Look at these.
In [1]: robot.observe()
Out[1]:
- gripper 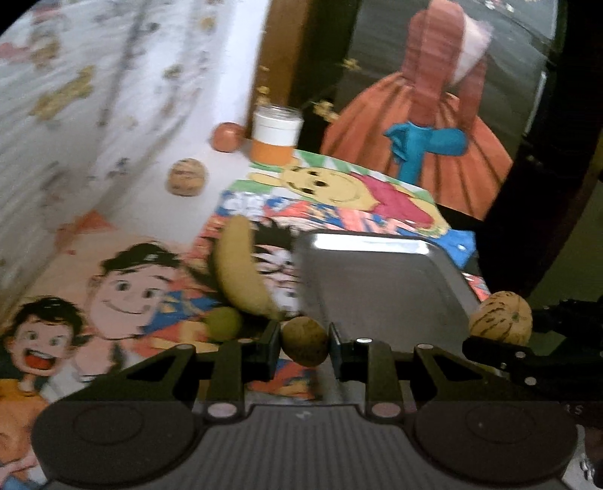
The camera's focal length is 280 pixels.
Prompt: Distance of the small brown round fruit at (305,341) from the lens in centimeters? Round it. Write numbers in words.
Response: Thirteen centimetres

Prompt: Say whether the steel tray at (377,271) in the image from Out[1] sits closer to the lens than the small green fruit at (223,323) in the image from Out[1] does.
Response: No

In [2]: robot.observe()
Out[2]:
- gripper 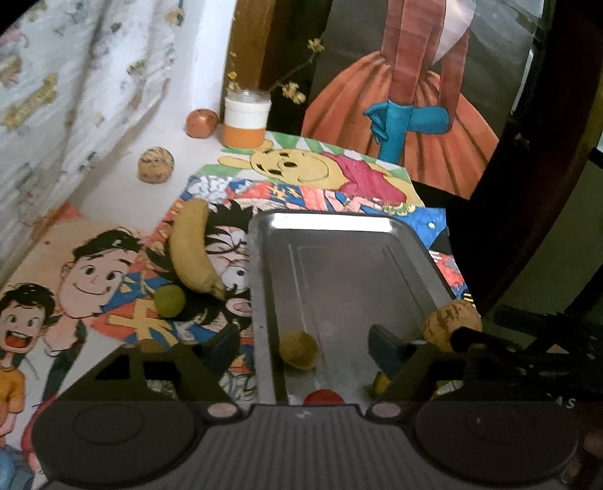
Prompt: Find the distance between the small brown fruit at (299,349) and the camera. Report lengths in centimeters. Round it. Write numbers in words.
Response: Nineteen centimetres

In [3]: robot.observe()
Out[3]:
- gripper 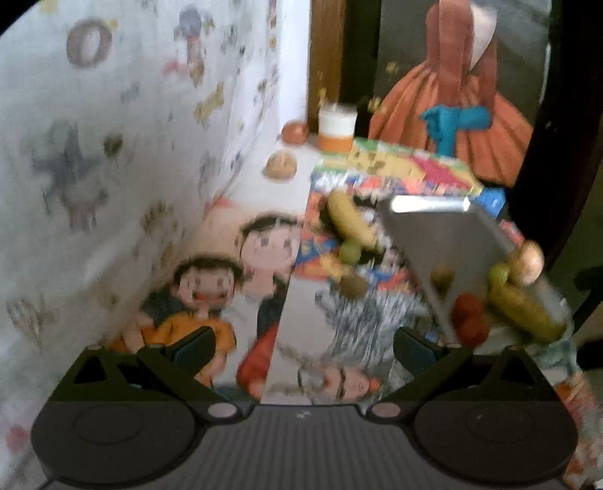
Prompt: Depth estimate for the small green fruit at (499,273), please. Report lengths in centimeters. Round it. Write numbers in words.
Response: Twenty-eight centimetres

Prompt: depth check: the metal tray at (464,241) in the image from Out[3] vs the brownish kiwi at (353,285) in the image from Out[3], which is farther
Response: The metal tray

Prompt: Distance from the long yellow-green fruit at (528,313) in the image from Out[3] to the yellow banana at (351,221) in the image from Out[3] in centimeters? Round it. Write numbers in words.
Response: Twenty-three centimetres

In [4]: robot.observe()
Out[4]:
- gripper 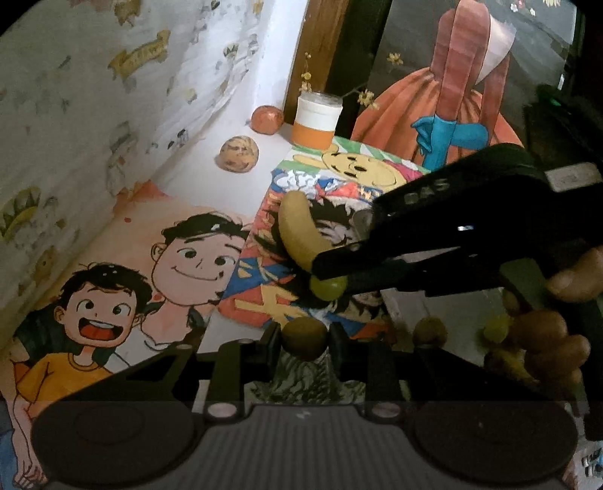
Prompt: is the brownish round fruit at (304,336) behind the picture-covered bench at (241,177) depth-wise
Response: No

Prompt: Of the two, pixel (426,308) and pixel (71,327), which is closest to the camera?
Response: Pixel (71,327)

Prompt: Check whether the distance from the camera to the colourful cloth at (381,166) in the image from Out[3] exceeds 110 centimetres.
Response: No

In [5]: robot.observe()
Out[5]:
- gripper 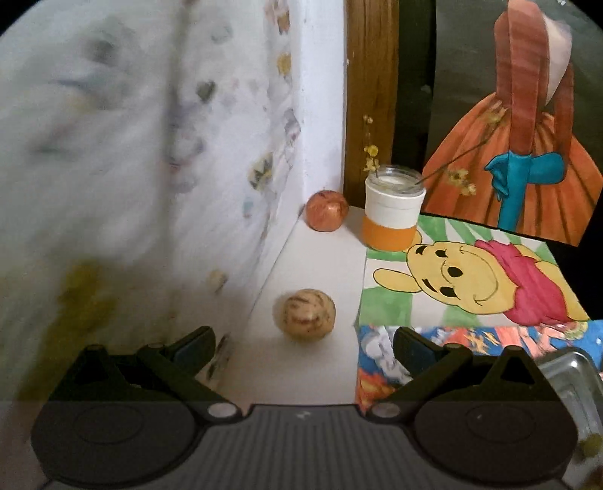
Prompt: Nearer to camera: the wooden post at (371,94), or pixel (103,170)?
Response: Pixel (103,170)

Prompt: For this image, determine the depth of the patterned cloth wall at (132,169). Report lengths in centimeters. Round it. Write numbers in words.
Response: Eight centimetres

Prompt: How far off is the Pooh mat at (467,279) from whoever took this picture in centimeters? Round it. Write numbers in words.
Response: Thirty-four centimetres

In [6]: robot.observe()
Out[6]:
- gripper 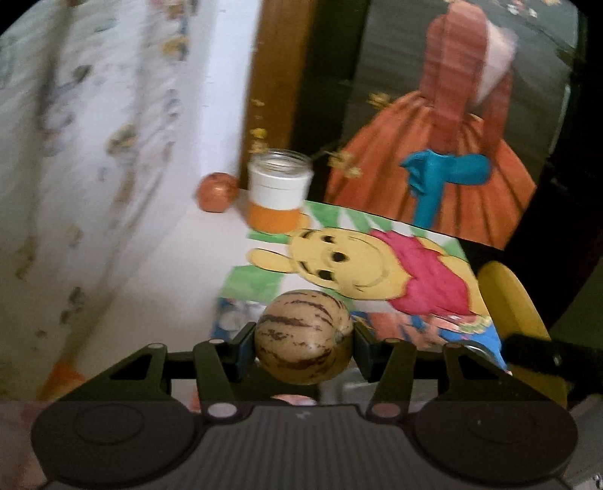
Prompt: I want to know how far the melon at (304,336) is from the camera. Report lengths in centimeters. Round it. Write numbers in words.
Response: Twelve centimetres

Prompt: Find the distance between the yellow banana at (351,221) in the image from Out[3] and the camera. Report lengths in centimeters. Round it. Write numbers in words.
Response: Thirty-three centimetres

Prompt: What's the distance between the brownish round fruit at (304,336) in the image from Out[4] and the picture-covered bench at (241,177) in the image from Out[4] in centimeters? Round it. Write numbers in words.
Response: Twenty-eight centimetres

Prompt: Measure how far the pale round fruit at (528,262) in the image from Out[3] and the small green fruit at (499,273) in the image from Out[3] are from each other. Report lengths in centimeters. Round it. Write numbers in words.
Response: Four centimetres

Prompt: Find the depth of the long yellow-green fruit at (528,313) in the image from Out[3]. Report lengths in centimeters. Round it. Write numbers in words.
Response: Twenty-two centimetres

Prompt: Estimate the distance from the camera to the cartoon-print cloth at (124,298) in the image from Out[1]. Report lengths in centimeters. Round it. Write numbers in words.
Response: Twenty centimetres

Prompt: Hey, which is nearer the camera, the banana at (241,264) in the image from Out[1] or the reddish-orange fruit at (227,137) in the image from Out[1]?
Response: The banana

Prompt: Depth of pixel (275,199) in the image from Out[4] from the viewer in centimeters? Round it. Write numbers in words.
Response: Thirty-three centimetres

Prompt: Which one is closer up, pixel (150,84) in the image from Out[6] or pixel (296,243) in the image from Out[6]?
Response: Pixel (150,84) in the image from Out[6]

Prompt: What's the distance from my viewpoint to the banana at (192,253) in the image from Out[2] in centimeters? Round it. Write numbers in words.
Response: Twenty-two centimetres

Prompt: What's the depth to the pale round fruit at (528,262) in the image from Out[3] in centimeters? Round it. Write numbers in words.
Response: Twenty-five centimetres

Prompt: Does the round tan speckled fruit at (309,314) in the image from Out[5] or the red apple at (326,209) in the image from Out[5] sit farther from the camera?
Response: The red apple

